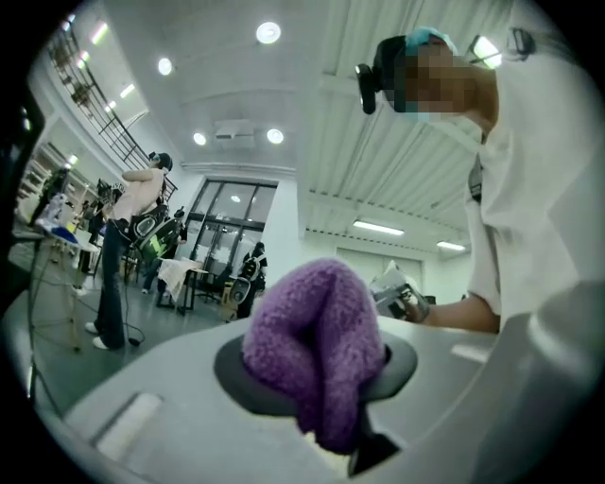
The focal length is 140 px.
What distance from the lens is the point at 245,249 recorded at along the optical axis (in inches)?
180.40

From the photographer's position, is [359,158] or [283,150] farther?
[283,150]

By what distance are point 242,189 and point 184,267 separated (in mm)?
4594

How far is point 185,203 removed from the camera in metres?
4.53

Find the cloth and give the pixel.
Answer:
(316, 340)

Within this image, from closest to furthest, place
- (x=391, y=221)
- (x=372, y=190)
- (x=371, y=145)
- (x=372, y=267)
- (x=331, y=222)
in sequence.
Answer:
(x=371, y=145) < (x=372, y=190) < (x=391, y=221) < (x=331, y=222) < (x=372, y=267)

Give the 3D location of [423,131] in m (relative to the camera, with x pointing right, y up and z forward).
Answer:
(1.390, 1.311, 1.196)

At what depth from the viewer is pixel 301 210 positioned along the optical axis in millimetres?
3001

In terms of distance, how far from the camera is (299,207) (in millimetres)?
2902

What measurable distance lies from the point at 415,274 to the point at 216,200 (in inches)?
332.17

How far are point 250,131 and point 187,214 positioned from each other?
3945 millimetres

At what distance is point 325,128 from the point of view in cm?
149.9

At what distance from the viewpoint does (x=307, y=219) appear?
3.95 meters

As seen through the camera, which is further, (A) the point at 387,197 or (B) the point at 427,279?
(B) the point at 427,279

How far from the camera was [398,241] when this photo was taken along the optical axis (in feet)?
14.43

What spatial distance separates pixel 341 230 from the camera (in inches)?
169.04

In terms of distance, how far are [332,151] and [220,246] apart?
4.63 meters

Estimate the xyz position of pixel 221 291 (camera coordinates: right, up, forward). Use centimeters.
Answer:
(-236.4, -140.7, 338.0)
